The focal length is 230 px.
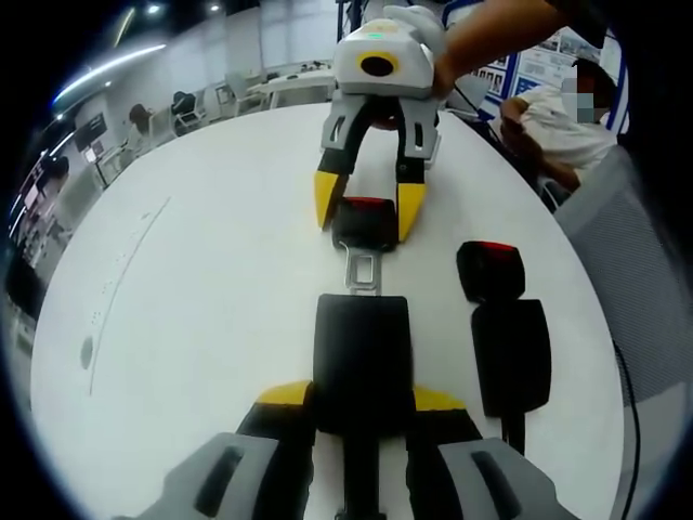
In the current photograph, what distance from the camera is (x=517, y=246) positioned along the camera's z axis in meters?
0.196

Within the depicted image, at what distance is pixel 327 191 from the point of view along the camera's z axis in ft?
0.597

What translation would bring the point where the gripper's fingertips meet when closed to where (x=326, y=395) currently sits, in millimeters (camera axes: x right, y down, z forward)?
(-17, -5, -21)

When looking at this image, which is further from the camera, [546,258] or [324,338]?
[546,258]

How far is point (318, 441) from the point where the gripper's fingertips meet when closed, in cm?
4.5

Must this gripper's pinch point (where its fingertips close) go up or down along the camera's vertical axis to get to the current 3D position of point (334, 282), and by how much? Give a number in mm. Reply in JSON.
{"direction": "up", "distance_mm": 56}

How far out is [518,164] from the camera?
59.2 cm

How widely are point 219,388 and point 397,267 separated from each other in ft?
0.519

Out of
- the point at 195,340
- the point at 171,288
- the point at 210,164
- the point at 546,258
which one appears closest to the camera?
the point at 195,340

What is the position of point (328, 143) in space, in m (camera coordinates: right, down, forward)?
(-0.025, -0.119, 0.176)

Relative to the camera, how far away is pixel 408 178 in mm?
167

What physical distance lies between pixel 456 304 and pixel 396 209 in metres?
0.089

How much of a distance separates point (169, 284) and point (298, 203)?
0.154 m

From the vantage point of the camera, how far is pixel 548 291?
0.543ft

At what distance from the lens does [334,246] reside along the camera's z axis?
186 millimetres

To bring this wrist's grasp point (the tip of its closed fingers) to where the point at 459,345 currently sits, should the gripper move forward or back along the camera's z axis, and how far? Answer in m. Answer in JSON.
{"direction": "forward", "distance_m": 0.025}

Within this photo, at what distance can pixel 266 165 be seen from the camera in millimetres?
274

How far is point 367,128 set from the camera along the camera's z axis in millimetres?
193

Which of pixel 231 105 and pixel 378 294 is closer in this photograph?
pixel 378 294

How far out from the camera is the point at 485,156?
32.4 centimetres

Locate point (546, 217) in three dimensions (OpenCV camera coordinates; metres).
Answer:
(0.270, -0.087, 0.235)

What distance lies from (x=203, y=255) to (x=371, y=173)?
20.8 centimetres

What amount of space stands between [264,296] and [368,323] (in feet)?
0.287

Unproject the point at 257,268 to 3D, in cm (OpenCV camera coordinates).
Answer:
(-8.1, -0.8, 17.4)

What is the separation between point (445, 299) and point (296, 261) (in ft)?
0.390

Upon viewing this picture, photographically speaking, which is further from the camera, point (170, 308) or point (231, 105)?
point (231, 105)

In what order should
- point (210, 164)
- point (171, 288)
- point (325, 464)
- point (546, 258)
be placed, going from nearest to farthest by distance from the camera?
point (325, 464)
point (171, 288)
point (546, 258)
point (210, 164)
